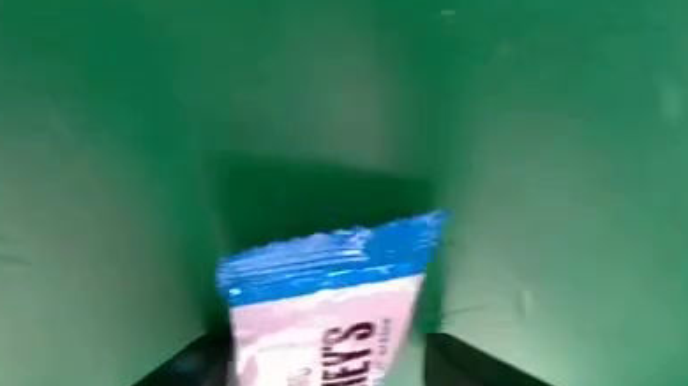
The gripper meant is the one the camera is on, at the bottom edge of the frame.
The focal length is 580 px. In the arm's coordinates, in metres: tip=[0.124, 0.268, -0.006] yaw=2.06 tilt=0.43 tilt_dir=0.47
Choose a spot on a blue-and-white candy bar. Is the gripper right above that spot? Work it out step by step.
Blue-and-white candy bar: pixel (321, 385)
Where the gripper would land: (338, 365)
Error right in the image ≈ -0.003 m
Error up in the image ≈ 0.003 m
Image right, in the arm's axes = (cos(yaw), sin(yaw)) = (cos(2.06), sin(2.06)) = (-0.470, 0.883)
Image up, in the arm's axes = (-sin(yaw), cos(yaw)) = (-0.883, -0.470)
Move = error right × image right + error up × image up = -0.003 × (-0.470, 0.883) + 0.003 × (-0.883, -0.470) = (-0.001, -0.004) m
Goal = tip + move = (0.124, 0.268) + (-0.001, -0.004) = (0.123, 0.264) m
Length of the move = √((-0.001)² + (-0.004)²) = 0.004 m
Lined up (within 0.02 m)? 0.004 < 0.02, so yes
